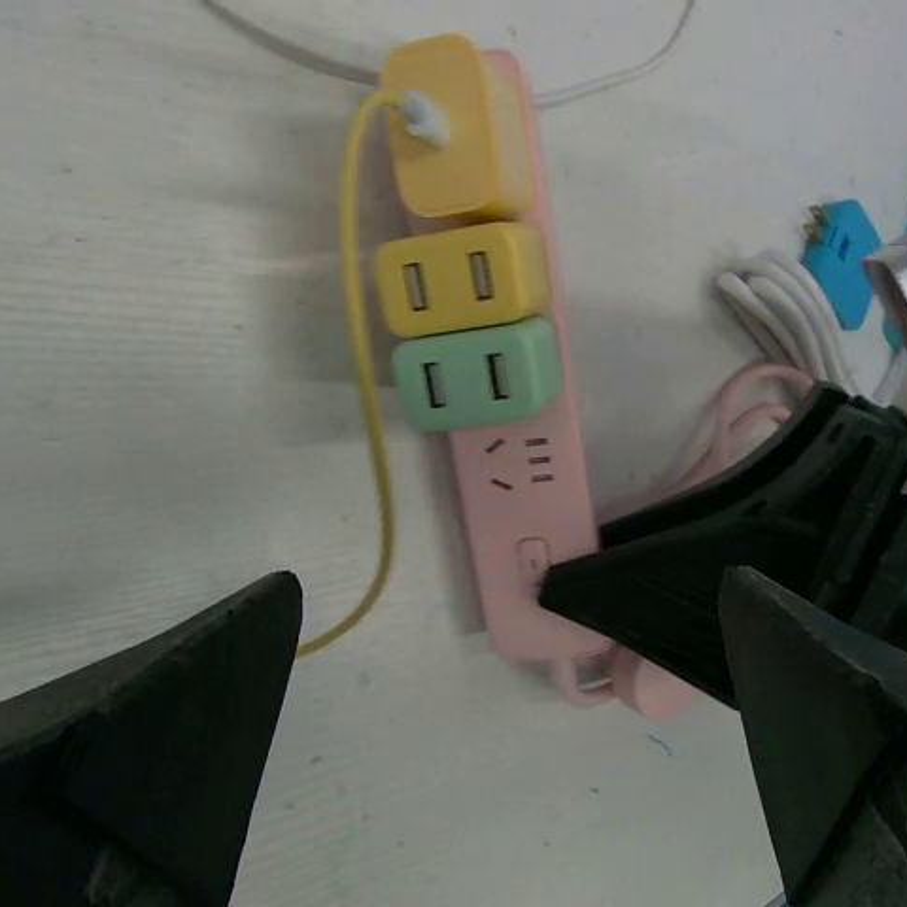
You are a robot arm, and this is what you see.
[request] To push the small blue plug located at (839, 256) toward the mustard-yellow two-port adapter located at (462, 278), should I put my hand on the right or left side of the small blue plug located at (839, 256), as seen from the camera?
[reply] Right.
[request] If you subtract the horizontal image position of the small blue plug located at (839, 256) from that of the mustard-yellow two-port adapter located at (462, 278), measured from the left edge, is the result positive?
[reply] No.
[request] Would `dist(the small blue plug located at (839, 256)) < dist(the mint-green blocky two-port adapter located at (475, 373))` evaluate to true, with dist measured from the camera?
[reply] No.
